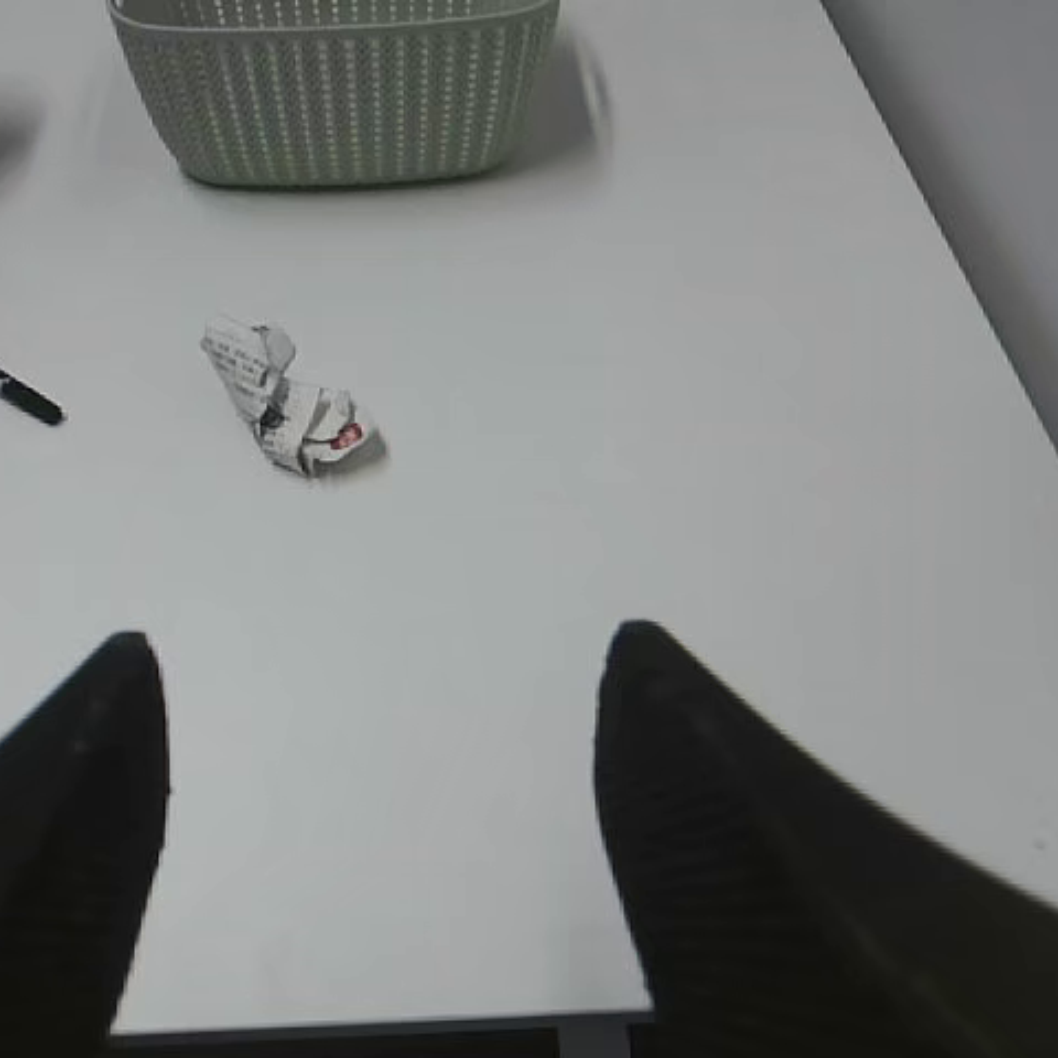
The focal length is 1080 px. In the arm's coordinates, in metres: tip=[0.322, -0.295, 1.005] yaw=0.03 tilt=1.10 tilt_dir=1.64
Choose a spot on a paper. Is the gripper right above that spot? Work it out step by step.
Paper: pixel (285, 402)
Where the gripper would land: below the image
Offset right in the image ≈ -0.051 m
Offset up in the image ≈ 0.235 m
Image right, in the arm's axes = (cos(yaw), sin(yaw)) = (cos(0.03), sin(0.03)) = (1.000, 0.030)
Image up, in the arm's axes = (-sin(yaw), cos(yaw)) = (-0.030, 1.000)
Move = offset right · image right + offset up · image up = -0.051 · (1.000, 0.030) + 0.235 · (-0.030, 1.000) = (-0.058, 0.233) m
New position = tip + move = (0.322, -0.295) + (-0.058, 0.233) = (0.264, -0.062) m
Length of the move = √((-0.058)² + 0.233²) = 0.240 m
Lined up (within 0.02 m)? 0.240 ≥ 0.02, so no
